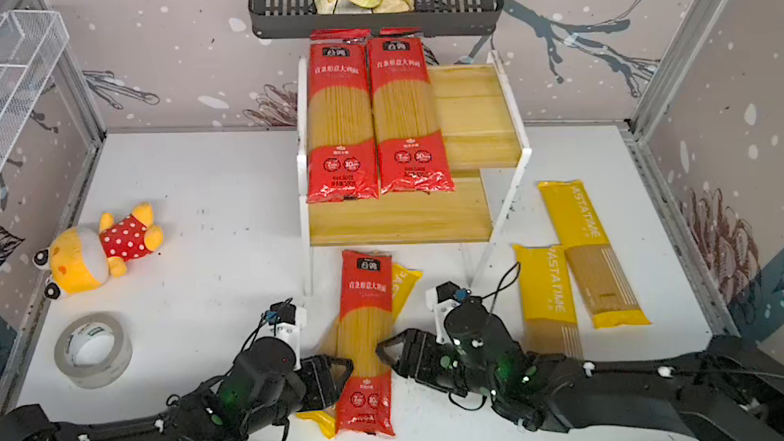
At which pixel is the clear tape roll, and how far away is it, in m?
(94, 348), 0.911 m
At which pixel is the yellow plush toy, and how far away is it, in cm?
(78, 258), 94.5 cm
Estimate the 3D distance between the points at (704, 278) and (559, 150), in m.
0.365
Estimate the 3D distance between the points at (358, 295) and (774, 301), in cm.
65.2
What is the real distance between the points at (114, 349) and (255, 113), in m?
0.577
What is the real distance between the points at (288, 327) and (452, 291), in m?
0.243
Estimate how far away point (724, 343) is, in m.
0.498
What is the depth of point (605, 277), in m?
0.979
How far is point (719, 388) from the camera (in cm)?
49.7
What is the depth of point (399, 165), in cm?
69.9
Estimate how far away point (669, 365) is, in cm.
52.8
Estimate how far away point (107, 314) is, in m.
0.962
